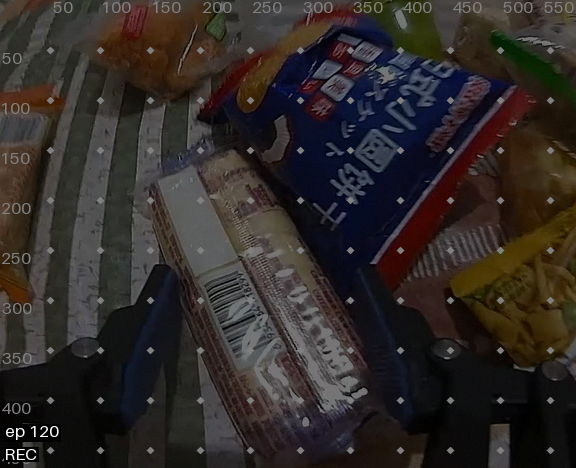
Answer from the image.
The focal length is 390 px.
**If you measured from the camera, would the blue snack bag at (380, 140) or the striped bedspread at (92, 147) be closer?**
The blue snack bag

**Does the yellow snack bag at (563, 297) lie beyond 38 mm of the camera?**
Yes

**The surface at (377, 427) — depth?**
105 mm

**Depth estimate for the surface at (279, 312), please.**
107 mm

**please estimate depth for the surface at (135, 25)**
147 mm

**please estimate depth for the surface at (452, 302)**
124 mm

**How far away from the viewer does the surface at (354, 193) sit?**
112 mm

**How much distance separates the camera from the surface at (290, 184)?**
124 mm

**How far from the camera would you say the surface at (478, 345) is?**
117 mm

